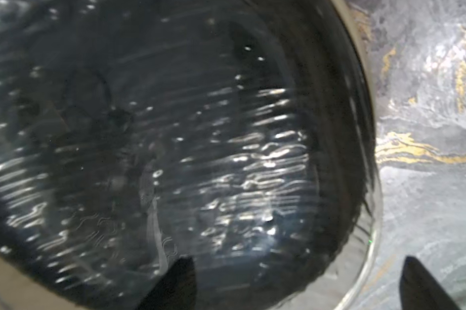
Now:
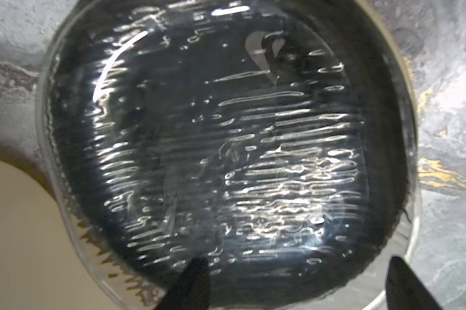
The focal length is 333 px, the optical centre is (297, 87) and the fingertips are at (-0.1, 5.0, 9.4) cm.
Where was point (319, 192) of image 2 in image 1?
[266, 184]
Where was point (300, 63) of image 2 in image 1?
[223, 28]
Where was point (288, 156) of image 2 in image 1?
[225, 145]
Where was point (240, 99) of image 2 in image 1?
[158, 80]
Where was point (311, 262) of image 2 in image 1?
[264, 266]
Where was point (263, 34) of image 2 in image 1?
out of view
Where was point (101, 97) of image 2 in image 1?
out of view
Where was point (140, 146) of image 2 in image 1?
[44, 149]
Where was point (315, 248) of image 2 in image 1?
[267, 249]
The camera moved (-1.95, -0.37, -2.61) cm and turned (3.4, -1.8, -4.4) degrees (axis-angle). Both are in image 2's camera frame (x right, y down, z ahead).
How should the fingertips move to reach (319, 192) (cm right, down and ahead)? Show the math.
Same point in image 1: (266, 184)
Lens distortion: small
Without the rotation = (266, 184) rotated by (-3.4, 1.8, 4.4) degrees = (268, 203)
Shift in x = 268 - 319 = -51 px
Pixels from centre = 268 - 297 = -29 px
Depth = (focal length * move right - pixels from centre * move ahead) / shift = (333 * (-1.95) - (-29) * (-2.61)) / (-51) = (-649.35 - 75.69) / (-51) = -725.04 / (-51) = 14.2 cm
Right of the camera ≈ 1.0 cm
Down from the camera ≈ 4.2 cm
From the fingertips = (right, down, depth) - fingertips = (1.0, 4.2, 14.2) - (-0.1, 5.0, 9.4) = (1.1, -0.8, 4.8) cm
Between the fingers? no
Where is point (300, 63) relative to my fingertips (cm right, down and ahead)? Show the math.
Same point in image 1: (223, 28)
Lens distortion: small
Without the rotation = (223, 28) rotated by (-3.4, 1.8, 4.4) degrees = (238, 43)
Shift in x = 238 - 300 = -62 px
Pixels from centre = 238 - 297 = -59 px
Depth = (focal length * move right - pixels from centre * move ahead) / shift = (333 * (-1.95) - (-59) * (-2.61)) / (-62) = (-649.35 - 153.99) / (-62) = -803.34 / (-62) = 13.0 cm
Right of the camera = (x - centre x) * depth / focal length = (300 - 297) * 13.0 / 333 = 0.1 cm
Down from the camera = (y - centre y) * depth / focal length = (63 - 87) * 13.0 / 333 = -0.9 cm
From the fingertips = (right, down, depth) - fingertips = (0.1, -0.9, 13.0) - (-0.1, 5.0, 9.4) = (0.2, -5.9, 3.6) cm
Between the fingers? no
